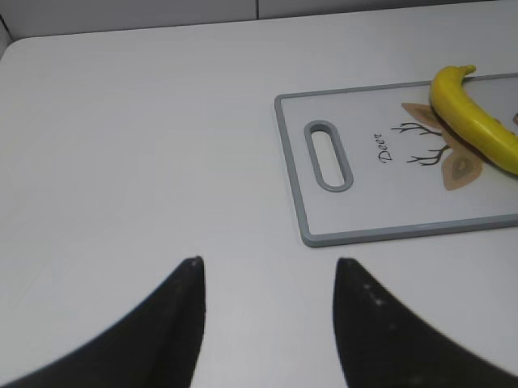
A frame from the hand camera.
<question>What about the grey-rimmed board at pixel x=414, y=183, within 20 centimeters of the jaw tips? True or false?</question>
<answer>False</answer>
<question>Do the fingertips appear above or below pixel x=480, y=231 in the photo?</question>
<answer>Below</answer>
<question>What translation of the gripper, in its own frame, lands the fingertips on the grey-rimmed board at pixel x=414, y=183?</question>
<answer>15.8 centimeters right, 7.8 centimeters down, 29.5 centimeters forward</answer>
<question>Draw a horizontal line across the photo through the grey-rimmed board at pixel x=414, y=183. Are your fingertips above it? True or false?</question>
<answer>False</answer>
